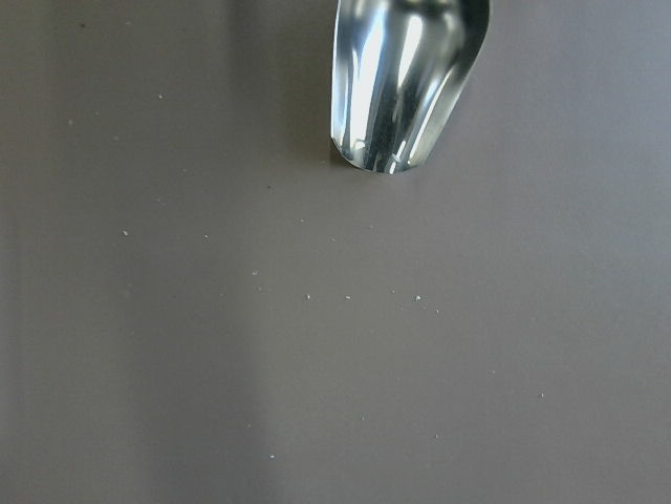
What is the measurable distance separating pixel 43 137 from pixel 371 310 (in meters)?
0.262

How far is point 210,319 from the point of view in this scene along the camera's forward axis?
0.352m

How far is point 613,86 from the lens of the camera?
355 mm

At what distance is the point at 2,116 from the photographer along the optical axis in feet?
1.102

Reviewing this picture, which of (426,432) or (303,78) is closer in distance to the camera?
(303,78)

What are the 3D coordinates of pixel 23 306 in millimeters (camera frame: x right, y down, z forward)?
(-224, 40, 345)

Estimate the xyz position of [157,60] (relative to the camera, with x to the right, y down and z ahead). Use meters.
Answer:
(-0.125, -0.133, 0.338)

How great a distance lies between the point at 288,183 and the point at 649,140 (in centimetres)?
26.9

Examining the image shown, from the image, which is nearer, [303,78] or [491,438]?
[303,78]

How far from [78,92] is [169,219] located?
0.352 feet

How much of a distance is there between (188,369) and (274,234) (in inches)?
4.59

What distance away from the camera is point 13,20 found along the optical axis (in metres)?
0.332

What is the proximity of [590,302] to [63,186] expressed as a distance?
0.394 meters

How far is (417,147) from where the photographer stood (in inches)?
13.09

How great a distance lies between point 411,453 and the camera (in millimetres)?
366

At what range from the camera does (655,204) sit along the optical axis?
0.362 m

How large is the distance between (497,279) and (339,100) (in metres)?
0.173

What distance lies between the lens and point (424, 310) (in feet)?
1.178

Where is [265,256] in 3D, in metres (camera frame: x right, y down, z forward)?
(-0.051, 0.005, 0.351)

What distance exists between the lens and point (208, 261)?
0.349 meters
